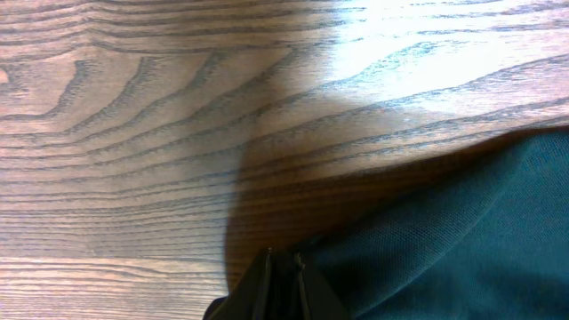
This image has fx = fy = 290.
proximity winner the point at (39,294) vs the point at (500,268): point at (500,268)
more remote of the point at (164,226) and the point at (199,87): point at (164,226)
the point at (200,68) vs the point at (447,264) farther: point at (447,264)
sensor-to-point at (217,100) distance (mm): 130
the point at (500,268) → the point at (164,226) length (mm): 188
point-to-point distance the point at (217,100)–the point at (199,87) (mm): 9
